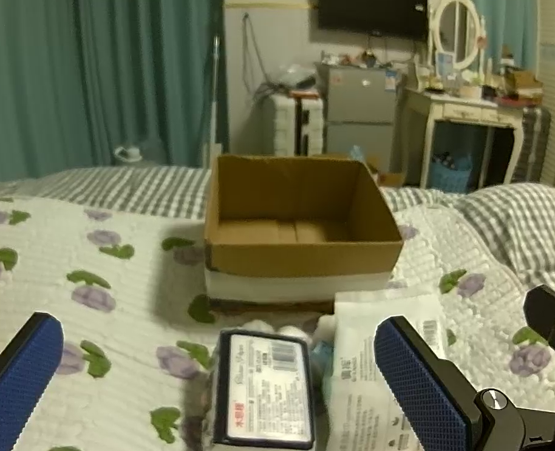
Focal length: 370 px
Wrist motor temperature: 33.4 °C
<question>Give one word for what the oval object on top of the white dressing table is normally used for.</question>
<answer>Reflection</answer>
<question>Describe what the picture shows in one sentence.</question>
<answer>An empty cardboard box and some labelled packets sit on a floral quilted bedspread in a bedroom, with a small fridge and a white dressing table in the background.</answer>
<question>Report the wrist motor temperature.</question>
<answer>33.4 °C</answer>
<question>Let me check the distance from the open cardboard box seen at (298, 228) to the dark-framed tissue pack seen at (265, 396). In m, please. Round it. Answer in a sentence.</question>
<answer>It comes to 0.3 m.</answer>
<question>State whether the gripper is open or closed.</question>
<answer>The gripper is open.</answer>
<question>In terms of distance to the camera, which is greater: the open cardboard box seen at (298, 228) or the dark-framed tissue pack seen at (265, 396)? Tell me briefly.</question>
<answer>The open cardboard box, by depth.</answer>
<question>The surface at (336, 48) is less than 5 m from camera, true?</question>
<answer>Yes.</answer>
